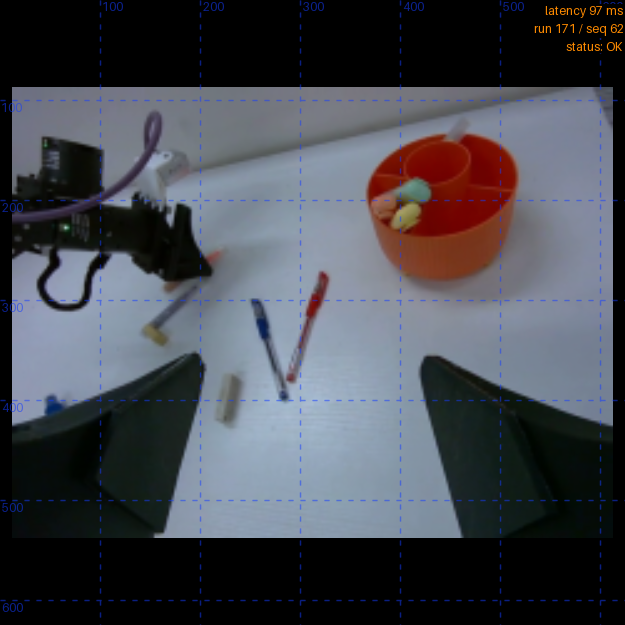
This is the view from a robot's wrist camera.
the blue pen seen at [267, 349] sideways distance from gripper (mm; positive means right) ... -52
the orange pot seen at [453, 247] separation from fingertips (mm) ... 261
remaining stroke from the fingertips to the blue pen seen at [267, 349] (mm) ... 178
